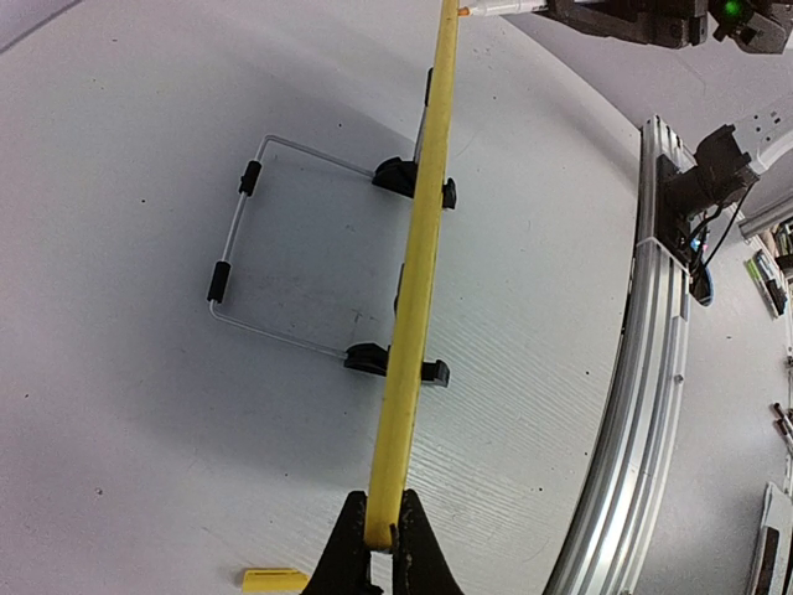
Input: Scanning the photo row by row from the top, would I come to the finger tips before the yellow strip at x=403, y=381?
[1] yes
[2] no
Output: [2] no
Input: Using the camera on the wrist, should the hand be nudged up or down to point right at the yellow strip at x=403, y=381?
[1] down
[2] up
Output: [2] up
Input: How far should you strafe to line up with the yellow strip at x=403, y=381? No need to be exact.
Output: 3 mm to the right
